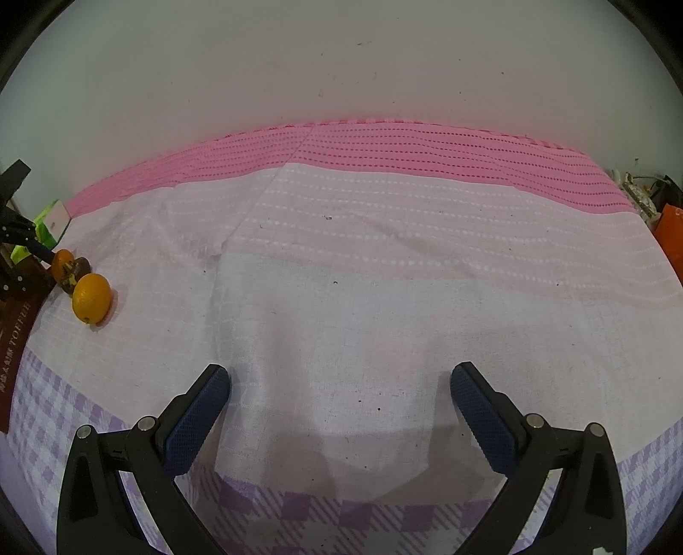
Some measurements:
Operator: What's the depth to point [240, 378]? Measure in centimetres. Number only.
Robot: 11.6
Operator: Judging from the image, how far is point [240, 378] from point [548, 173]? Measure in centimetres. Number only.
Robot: 37.1
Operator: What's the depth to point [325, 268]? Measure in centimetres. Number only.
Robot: 15.5
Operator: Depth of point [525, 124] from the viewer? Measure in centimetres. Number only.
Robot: 26.9
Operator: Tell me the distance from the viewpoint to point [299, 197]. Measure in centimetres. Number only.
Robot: 20.1
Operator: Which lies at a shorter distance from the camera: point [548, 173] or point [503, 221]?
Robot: point [503, 221]
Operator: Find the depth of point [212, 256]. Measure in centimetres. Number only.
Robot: 17.0
